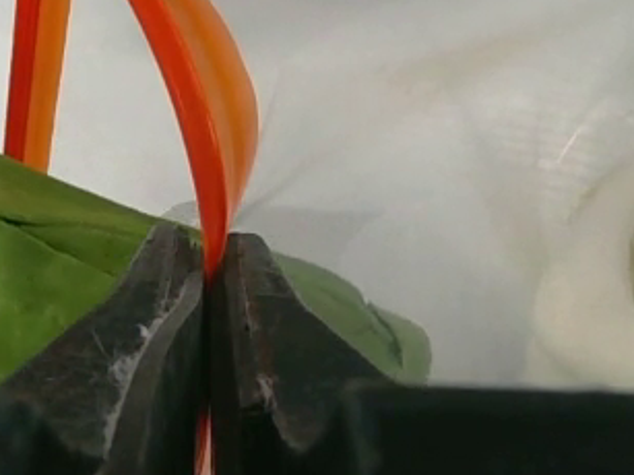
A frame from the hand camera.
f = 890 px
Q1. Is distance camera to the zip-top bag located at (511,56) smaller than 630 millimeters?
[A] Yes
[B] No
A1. A

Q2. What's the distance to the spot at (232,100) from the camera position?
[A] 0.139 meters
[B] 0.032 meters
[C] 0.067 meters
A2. A

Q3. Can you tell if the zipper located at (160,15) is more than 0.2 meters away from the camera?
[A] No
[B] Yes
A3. A

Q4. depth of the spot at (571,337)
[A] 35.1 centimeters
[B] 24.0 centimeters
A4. A

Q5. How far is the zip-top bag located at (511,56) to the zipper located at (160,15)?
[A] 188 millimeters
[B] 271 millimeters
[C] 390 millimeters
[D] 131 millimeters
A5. B

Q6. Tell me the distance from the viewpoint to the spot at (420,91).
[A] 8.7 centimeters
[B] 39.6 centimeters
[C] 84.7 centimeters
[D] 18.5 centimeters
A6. B

